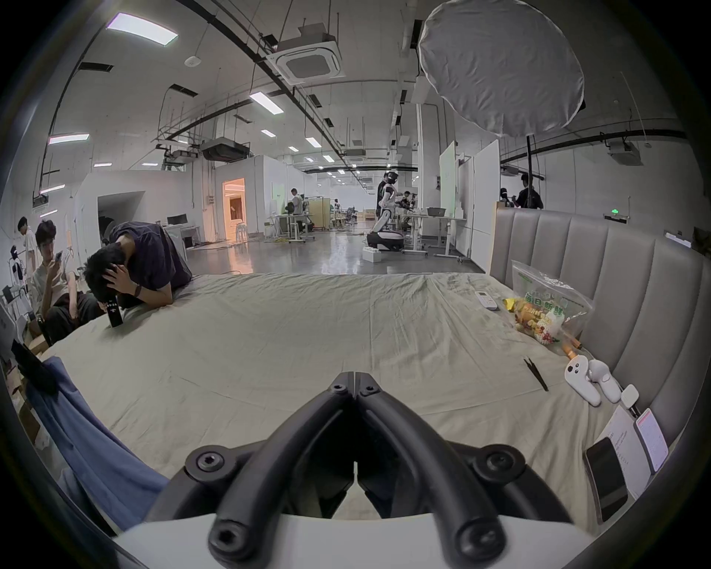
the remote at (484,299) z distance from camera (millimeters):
661
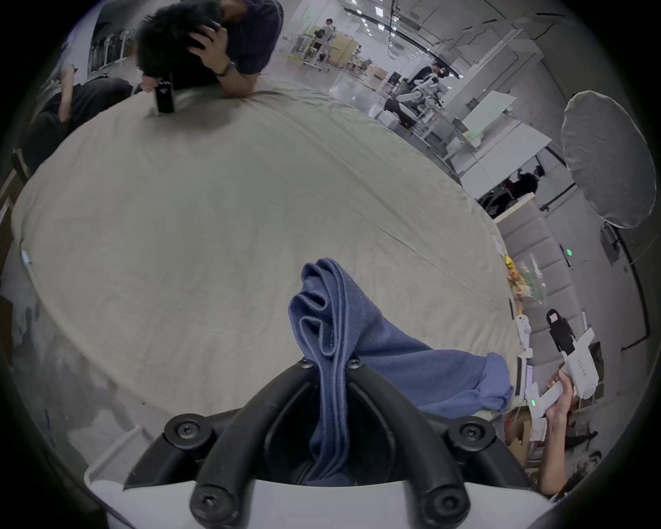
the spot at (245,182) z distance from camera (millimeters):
289
